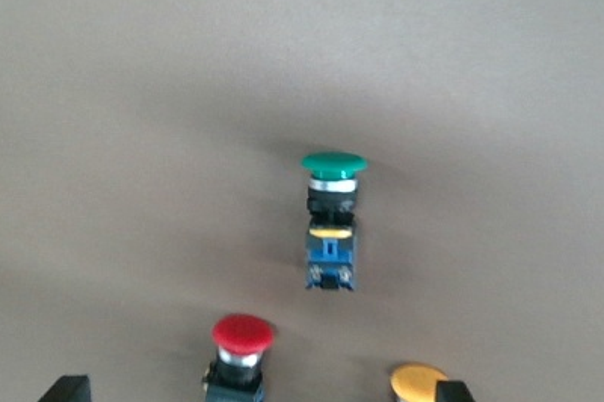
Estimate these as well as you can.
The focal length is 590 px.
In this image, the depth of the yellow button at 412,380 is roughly 37.0 centimeters.
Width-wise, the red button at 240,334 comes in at 3.7 centimeters.
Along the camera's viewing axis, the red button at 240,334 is 37.0 centimeters out.
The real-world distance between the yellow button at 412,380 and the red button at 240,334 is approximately 11.3 centimeters.
